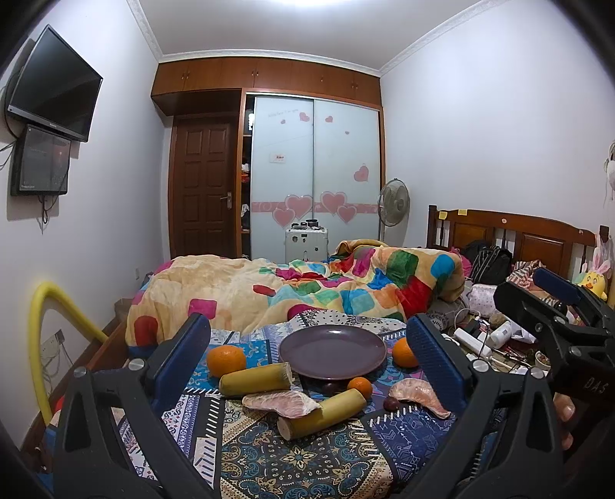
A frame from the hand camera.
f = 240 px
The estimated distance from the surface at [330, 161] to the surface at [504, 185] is 1.65 m.
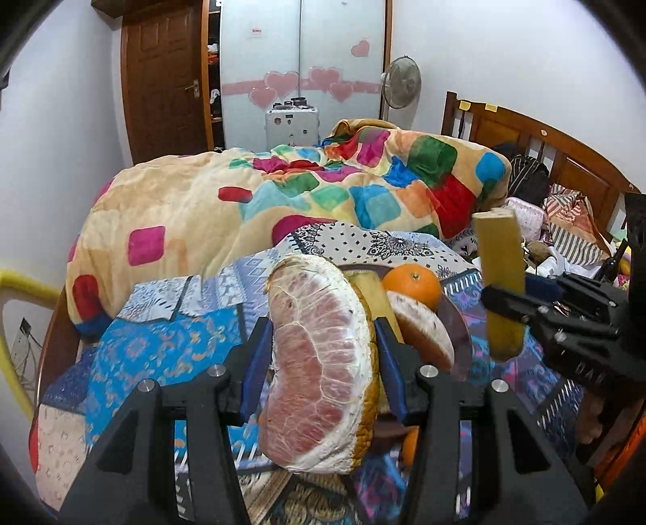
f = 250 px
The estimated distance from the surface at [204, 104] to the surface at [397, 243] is 1.83 m.
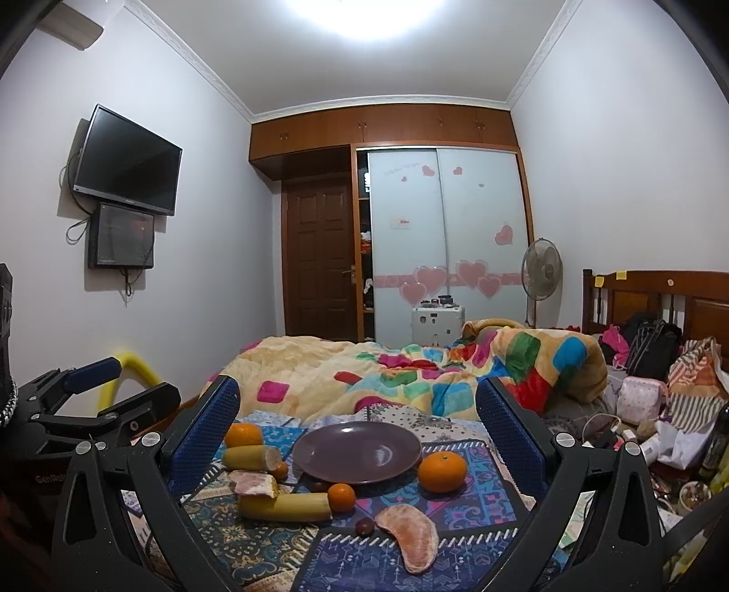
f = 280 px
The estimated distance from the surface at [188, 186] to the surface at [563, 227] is 2.60 m.
